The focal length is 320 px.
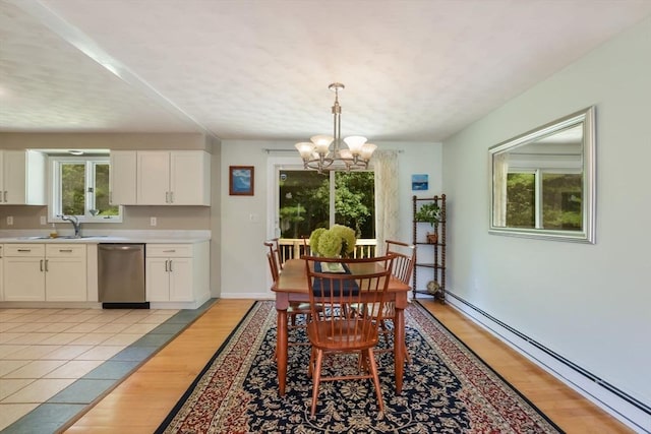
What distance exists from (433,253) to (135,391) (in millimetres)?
3874

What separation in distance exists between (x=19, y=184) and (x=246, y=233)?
9.84 feet

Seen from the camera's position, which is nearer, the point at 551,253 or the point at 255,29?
the point at 255,29

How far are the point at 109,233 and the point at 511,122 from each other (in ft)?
16.8

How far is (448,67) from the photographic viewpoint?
2.38 meters

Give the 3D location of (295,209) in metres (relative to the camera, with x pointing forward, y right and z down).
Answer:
(4.76, -0.44, -0.10)

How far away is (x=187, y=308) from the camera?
13.4 ft

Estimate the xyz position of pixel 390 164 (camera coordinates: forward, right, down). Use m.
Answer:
(4.60, 0.92, -0.75)

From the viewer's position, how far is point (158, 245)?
4.00 metres

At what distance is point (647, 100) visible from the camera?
5.90 feet

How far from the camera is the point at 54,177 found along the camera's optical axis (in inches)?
180

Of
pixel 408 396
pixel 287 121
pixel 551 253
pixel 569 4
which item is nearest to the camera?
pixel 569 4

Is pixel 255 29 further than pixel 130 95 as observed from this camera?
No

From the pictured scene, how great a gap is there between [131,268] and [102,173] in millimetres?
1680

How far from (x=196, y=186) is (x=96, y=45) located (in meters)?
2.30

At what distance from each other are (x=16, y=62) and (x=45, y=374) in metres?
2.28

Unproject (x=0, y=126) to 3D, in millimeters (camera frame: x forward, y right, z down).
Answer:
(3973, -3988, -1111)

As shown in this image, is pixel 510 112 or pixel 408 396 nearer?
pixel 408 396

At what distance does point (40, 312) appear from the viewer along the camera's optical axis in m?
3.86

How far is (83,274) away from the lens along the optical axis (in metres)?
3.98

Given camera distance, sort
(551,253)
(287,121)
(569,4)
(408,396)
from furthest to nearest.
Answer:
1. (287,121)
2. (551,253)
3. (408,396)
4. (569,4)

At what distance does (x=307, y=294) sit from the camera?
2102 millimetres

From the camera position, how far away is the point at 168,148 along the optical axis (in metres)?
4.30
